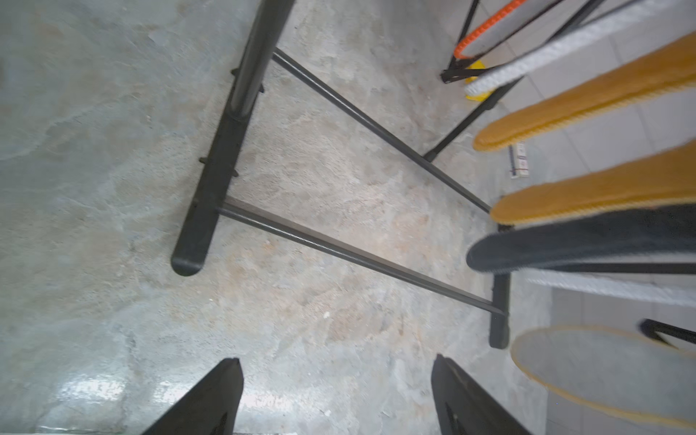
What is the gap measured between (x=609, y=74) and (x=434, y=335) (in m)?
0.393

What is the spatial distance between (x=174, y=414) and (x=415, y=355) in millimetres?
387

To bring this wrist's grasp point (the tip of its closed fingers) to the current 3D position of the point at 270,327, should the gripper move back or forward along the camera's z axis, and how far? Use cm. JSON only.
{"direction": "forward", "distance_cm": 17.3}

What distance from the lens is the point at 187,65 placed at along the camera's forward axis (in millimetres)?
245

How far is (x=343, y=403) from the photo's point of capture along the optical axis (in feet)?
1.018

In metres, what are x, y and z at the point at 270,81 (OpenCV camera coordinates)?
(-0.081, -0.164, 0.289)

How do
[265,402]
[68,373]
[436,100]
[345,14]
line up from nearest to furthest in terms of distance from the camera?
[68,373]
[265,402]
[345,14]
[436,100]

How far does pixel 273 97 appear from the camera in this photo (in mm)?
289

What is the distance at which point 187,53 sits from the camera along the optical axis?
0.245 m

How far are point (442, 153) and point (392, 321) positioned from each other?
0.305 metres

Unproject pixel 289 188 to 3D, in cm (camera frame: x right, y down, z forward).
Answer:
(-5.9, -4.4, 29.2)

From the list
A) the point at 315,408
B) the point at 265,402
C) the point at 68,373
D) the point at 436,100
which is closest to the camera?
the point at 68,373

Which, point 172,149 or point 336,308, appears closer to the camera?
point 172,149

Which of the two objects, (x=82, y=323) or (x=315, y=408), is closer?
(x=82, y=323)

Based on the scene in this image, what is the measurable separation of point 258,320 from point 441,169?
1.297ft

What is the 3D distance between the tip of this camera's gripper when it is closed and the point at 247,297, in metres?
0.190

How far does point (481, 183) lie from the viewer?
0.529 meters

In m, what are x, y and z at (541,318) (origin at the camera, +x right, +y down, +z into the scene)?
(0.555, 0.230, 0.661)

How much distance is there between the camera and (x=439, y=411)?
0.086 metres

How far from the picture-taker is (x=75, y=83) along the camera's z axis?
7.94 inches

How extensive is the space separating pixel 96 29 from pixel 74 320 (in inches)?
9.12

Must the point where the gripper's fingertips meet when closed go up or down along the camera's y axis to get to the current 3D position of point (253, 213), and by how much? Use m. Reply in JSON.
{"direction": "up", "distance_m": 0.065}

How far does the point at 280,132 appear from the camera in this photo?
29.1cm

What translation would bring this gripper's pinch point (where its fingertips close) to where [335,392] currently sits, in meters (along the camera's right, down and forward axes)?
(-0.004, 0.143, 0.209)

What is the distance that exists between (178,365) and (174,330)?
3.0cm

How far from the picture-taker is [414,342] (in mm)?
384

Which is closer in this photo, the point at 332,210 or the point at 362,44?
the point at 332,210
